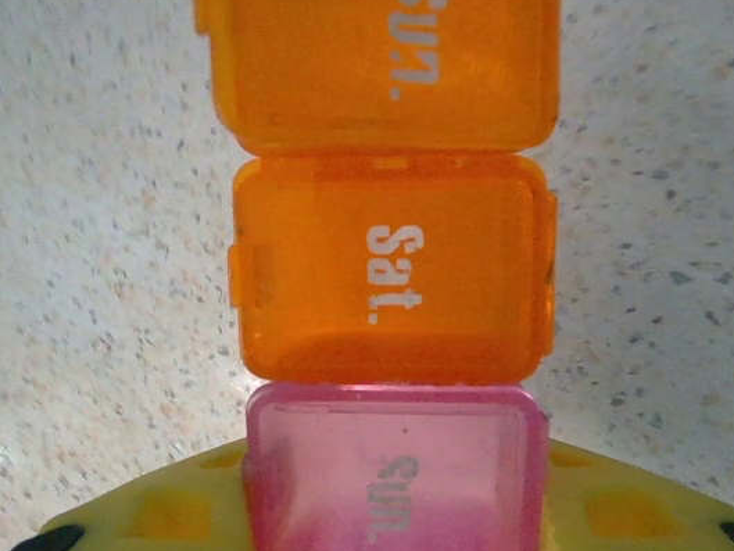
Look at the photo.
Input: Please report the distance between the lens and the point at 343,157. In centimetres, please. Use a full sentence.
Output: The camera is separated from the point at 343,157 by 6.7 centimeters.
Input: Compute the depth of the point at 14,541 in camera coordinates. In centimetres, please. Use a full sentence.
Output: From where the picture was taken, the point at 14,541 is about 22.4 centimeters away.
Input: Can you estimate how far the point at 221,325 is from the point at 14,541? In centimetres, please. Use a full sentence.
Output: Taking depth into account, the point at 14,541 and the point at 221,325 are 13.2 centimeters apart.
Input: Please tell me the depth of the point at 20,249 as seen from the camera. In centimetres, please. Tell me briefly.
Output: The scene depth at the point at 20,249 is 23.3 centimeters.
Input: Is the point at 221,325 out past 12 centimeters from the camera? Answer yes or no.
Output: Yes
Input: What's the camera's distance to the point at 197,139? In centimetres, please. Use a full sentence.
Output: From the viewpoint of this photo, the point at 197,139 is 19.7 centimeters away.
